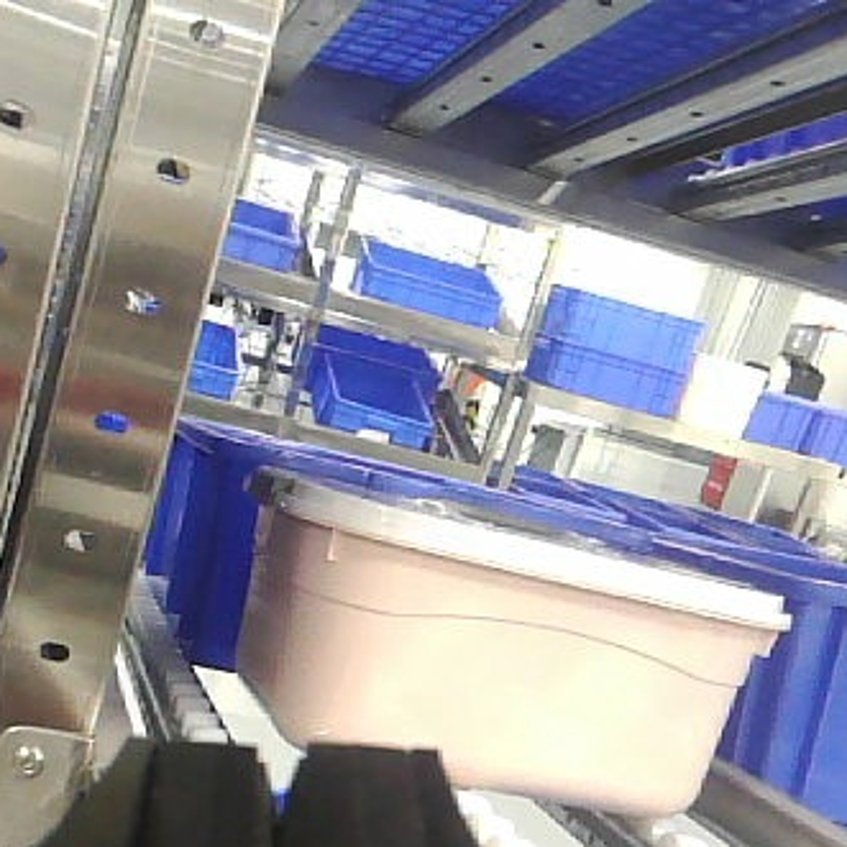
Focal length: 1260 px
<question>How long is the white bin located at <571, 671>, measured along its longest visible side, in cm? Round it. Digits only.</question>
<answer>28</answer>
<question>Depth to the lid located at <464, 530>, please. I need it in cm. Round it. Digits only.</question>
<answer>63</answer>
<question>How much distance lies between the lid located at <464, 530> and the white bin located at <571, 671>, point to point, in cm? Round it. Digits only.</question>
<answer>12</answer>
